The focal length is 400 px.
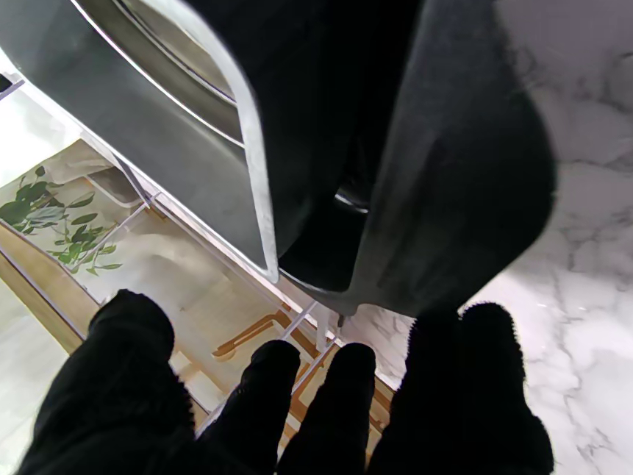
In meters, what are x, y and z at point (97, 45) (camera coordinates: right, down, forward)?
(-0.147, -0.128, 0.267)

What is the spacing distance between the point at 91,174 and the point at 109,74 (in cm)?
85.1

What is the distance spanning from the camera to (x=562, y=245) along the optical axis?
0.523ft

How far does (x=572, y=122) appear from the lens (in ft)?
0.401

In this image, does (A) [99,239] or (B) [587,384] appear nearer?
(B) [587,384]

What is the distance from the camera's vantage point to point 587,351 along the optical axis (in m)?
0.196

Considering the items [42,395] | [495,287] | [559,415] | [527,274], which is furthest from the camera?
[42,395]

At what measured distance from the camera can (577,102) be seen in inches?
4.63

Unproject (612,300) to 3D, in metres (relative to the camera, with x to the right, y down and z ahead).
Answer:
(0.118, 0.025, 0.163)

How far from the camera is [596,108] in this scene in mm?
115

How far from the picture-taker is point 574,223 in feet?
0.486

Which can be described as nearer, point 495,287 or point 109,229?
point 495,287

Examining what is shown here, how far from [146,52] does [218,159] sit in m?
0.087

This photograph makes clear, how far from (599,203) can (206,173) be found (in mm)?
192

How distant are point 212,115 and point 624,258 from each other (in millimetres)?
216

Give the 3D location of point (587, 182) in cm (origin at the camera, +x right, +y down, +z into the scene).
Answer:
(8.8, -1.8, 13.4)

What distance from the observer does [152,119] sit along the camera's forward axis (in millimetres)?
252

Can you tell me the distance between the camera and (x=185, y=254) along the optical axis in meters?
0.904

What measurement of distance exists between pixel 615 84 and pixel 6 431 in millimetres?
908

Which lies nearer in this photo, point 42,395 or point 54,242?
point 42,395

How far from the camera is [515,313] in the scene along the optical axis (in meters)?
0.216

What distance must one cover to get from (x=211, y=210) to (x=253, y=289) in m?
0.683

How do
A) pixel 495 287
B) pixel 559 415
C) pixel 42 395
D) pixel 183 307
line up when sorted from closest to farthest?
pixel 495 287, pixel 559 415, pixel 42 395, pixel 183 307
